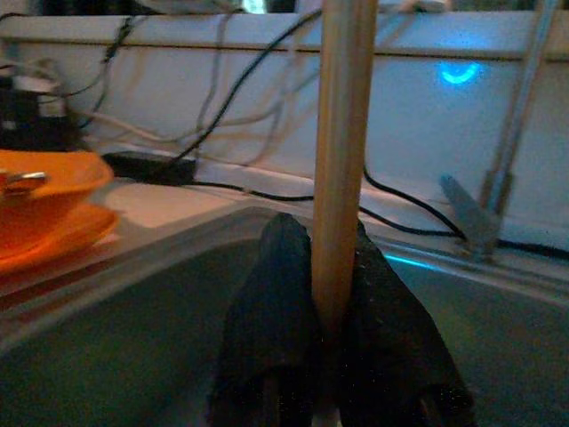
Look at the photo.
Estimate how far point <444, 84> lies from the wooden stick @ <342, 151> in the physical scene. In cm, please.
~37.9 centimetres
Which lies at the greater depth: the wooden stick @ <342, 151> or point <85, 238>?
Point <85, 238>
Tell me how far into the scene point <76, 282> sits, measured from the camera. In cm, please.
~23.8 centimetres
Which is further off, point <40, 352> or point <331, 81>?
Point <40, 352>
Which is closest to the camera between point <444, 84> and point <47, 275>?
Point <47, 275>
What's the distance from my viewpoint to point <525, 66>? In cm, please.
~30.5 centimetres
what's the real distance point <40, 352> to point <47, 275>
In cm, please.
~5.8 centimetres
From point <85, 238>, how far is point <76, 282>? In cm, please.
~4.9 centimetres
